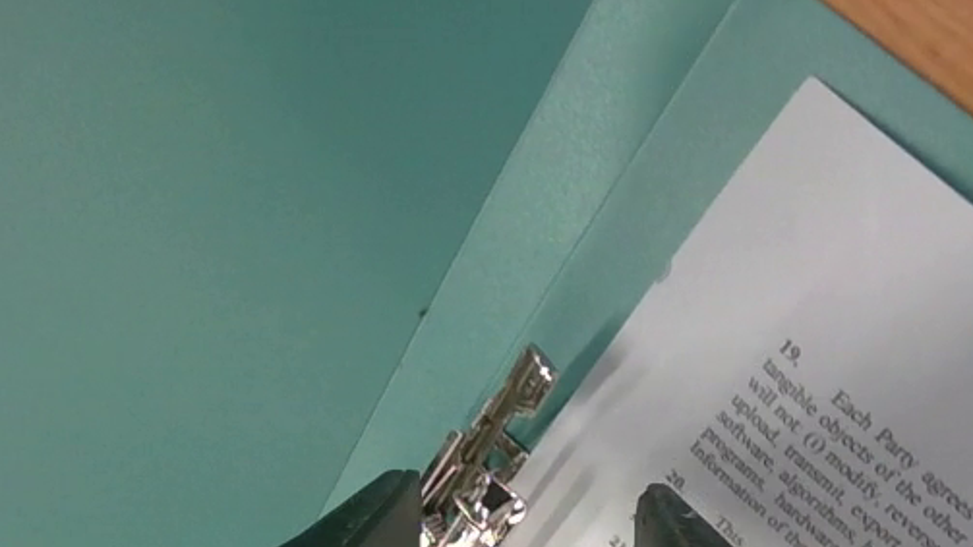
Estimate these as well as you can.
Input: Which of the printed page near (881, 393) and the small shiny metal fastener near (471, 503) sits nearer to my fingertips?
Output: The small shiny metal fastener
